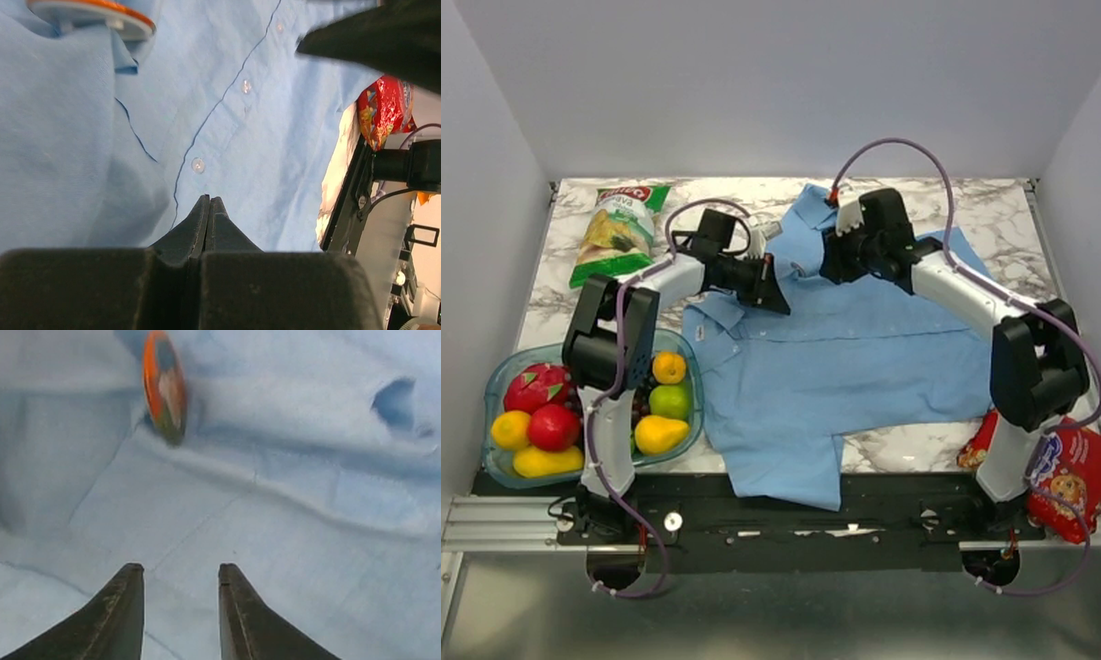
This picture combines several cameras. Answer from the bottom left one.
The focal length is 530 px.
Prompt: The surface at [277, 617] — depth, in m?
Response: 0.102

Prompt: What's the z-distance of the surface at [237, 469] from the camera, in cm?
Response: 25.0

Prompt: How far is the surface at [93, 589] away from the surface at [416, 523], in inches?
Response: 6.1

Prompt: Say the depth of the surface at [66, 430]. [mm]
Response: 254

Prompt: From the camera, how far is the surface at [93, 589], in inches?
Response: 10.1

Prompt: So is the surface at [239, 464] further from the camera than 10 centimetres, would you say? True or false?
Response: True

